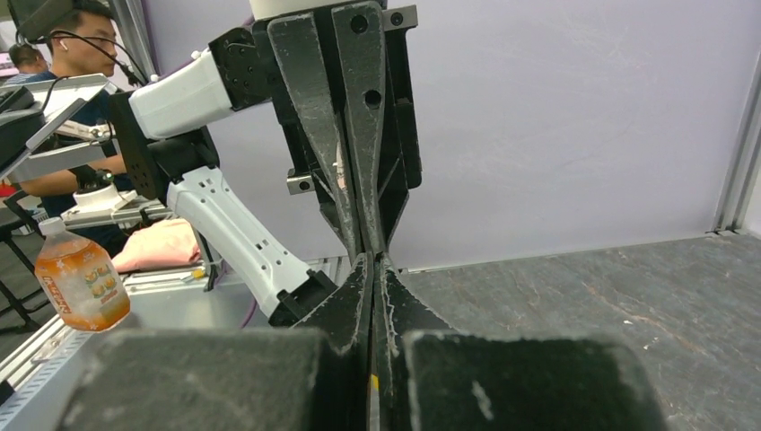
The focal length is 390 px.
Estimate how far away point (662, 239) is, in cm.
71.3
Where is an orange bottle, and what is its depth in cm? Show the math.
Pixel: (77, 277)
Edges: (46, 220), (108, 327)
Size in the image = √((108 − 46)² + (327 − 220)²) = 124 px
Physical size ≈ 20.0 cm
Distance from the camera = focal length × physical size ÷ size in the image = 390 × 20.0 ÷ 124 = 62.9 cm
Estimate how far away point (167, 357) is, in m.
0.033
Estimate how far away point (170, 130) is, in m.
0.406
